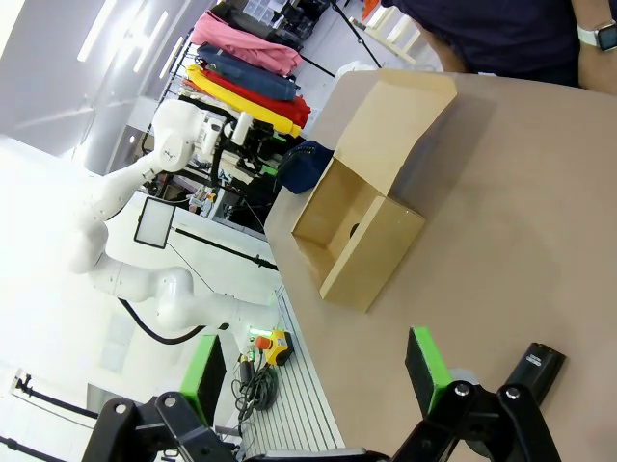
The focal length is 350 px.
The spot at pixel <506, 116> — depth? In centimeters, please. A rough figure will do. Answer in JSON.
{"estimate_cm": 41}
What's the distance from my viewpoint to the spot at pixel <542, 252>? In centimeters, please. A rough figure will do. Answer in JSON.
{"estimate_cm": 31}
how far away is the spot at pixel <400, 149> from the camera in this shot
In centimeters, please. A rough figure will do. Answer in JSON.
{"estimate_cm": 47}
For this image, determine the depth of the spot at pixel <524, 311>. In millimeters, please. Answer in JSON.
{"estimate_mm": 312}
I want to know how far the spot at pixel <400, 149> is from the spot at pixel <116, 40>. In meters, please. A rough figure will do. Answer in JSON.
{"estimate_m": 4.08}
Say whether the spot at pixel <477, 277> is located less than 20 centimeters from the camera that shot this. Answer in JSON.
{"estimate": false}
